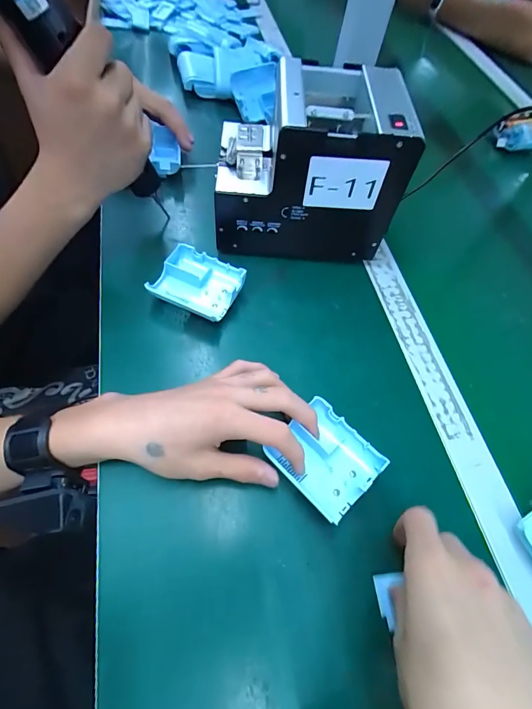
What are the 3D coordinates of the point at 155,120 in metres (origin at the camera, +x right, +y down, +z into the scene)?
(-0.140, -0.296, 0.455)

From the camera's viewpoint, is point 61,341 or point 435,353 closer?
point 435,353

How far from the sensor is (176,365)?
1.163 feet

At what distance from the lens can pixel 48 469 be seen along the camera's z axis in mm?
268

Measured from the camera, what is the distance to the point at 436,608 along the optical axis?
0.18 m

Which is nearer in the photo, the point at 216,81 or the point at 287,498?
the point at 287,498

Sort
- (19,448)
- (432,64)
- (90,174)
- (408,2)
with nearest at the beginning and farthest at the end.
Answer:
(19,448), (90,174), (408,2), (432,64)

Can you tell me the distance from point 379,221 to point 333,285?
0.08m

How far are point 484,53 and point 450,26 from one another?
0.14m

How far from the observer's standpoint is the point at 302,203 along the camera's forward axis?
35.0 centimetres

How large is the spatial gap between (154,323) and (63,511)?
0.18m

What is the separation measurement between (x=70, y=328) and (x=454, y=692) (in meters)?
0.54

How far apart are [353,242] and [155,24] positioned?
0.57 m

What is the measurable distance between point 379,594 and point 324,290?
28.2 centimetres

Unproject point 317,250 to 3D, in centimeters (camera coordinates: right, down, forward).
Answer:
(5.8, -11.8, 40.6)

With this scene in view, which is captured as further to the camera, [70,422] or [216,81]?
[216,81]

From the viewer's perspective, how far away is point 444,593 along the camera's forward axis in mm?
186

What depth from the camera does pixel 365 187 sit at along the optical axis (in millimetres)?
335

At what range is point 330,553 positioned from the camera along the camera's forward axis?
27.9 centimetres

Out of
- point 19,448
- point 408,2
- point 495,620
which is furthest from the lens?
point 408,2

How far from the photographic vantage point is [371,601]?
0.870 ft

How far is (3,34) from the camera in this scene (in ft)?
0.90

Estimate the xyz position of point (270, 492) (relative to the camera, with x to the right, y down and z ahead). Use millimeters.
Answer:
(4, 115, 300)
